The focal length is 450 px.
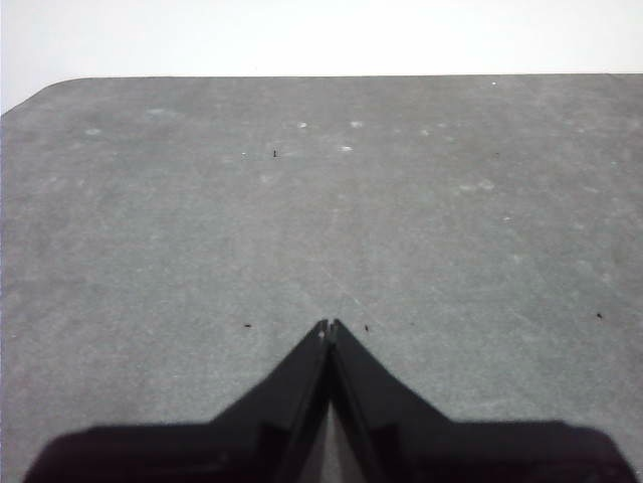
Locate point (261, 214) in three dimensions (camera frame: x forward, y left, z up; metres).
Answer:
(0.385, 0.057, 0.023)

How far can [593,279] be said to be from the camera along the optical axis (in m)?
0.32

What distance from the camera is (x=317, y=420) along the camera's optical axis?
10.9 cm

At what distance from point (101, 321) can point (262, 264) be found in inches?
4.29

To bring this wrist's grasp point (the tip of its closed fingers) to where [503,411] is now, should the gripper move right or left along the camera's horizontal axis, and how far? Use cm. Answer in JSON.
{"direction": "right", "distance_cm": 8.9}

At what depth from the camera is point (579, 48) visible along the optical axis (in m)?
0.70

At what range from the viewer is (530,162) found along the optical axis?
46.2cm

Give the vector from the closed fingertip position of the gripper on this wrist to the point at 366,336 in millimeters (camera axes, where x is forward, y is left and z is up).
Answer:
(142, -22, -30)

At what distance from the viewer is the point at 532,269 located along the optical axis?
1.068ft

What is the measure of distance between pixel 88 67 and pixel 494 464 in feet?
2.60

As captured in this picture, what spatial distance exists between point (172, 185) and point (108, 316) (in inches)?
6.68

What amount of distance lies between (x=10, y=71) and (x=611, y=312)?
82.4 centimetres

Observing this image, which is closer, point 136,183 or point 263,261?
point 263,261

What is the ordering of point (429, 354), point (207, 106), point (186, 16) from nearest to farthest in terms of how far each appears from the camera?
point (429, 354), point (207, 106), point (186, 16)

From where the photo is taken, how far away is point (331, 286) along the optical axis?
31.1 centimetres

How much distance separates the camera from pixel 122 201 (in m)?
0.40

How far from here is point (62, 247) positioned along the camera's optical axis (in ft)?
1.14

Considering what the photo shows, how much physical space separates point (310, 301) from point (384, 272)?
5.9cm

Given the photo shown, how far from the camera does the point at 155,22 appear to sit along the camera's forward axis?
25.78 inches

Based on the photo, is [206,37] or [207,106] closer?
[207,106]

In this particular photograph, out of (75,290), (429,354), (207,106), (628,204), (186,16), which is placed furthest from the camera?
(186,16)

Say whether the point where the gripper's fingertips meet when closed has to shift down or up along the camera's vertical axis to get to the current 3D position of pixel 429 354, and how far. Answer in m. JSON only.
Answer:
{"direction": "down", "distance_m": 0.038}

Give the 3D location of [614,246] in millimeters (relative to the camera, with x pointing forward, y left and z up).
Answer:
(347, -215, -3)

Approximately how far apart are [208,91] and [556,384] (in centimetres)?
57.2

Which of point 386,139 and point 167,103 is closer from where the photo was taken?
point 386,139

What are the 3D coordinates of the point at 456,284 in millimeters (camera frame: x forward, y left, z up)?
(313, -87, -29)

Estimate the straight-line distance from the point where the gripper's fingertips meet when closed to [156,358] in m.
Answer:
0.17
